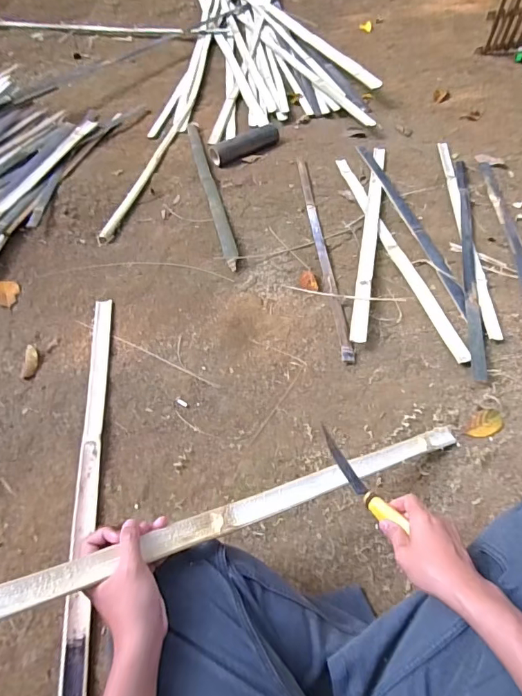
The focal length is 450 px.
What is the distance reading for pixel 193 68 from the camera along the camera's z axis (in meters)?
2.267

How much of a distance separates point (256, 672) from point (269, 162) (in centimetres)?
146.7

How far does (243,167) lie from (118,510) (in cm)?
117.5

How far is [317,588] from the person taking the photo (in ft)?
2.412

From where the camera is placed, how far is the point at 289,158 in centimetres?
158.5

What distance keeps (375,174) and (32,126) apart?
1326 millimetres

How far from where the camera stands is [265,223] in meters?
1.333

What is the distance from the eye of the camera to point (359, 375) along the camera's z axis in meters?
0.963

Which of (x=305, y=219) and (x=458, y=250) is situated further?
(x=305, y=219)

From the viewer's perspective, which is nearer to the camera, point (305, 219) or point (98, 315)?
point (98, 315)

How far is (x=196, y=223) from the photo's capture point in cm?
137.0

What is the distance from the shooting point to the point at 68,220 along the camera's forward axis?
4.736 ft

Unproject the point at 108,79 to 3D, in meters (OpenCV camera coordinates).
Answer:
(-0.732, -1.303, 2.251)

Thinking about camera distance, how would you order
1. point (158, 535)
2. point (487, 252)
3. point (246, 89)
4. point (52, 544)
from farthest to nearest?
point (246, 89)
point (487, 252)
point (52, 544)
point (158, 535)

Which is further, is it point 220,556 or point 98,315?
point 98,315

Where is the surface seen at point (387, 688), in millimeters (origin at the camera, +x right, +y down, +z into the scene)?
(154, 410, 545)

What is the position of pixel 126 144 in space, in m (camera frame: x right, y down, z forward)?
(-0.502, -0.774, 1.759)

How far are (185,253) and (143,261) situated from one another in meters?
0.119

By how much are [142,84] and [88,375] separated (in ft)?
5.797

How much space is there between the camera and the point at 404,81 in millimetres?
1975

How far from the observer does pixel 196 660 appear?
496 mm

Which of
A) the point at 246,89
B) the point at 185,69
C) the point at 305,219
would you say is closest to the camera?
the point at 305,219

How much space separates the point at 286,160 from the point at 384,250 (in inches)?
23.82
